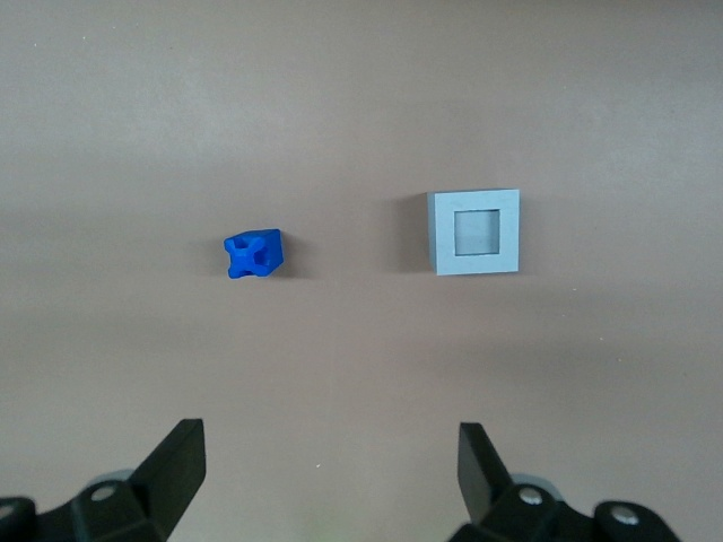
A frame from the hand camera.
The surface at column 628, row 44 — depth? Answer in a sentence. The surface at column 628, row 44 lies at roughly 19.8 inches from the camera.
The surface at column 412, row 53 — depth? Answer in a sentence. The surface at column 412, row 53 lies at roughly 20.1 inches from the camera.
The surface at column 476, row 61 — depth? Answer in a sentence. The surface at column 476, row 61 lies at roughly 20.1 inches from the camera.
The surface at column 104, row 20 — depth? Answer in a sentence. The surface at column 104, row 20 lies at roughly 20.1 inches from the camera.
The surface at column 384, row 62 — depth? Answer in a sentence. The surface at column 384, row 62 lies at roughly 20.2 inches from the camera.
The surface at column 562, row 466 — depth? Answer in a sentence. The surface at column 562, row 466 lies at roughly 24.3 inches from the camera.
